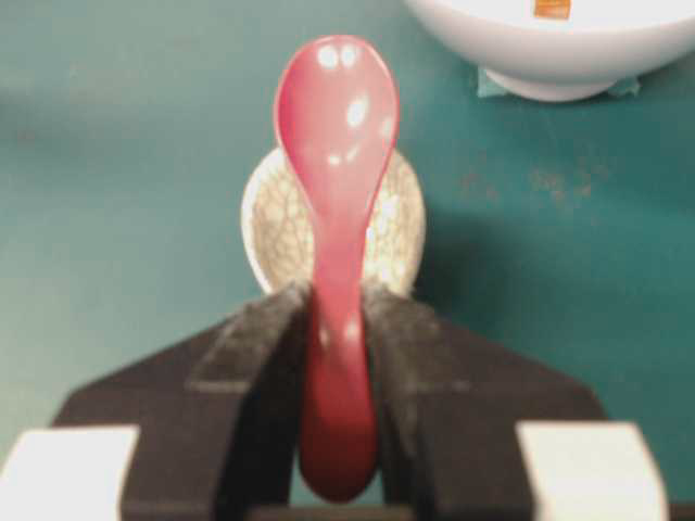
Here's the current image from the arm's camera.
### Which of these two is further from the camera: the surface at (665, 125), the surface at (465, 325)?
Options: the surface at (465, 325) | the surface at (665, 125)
the surface at (665, 125)

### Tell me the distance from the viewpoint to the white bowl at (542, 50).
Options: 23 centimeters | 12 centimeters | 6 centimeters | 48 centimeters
23 centimeters

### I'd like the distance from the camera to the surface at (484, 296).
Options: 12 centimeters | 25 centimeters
25 centimeters

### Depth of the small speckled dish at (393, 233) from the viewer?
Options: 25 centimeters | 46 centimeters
25 centimeters

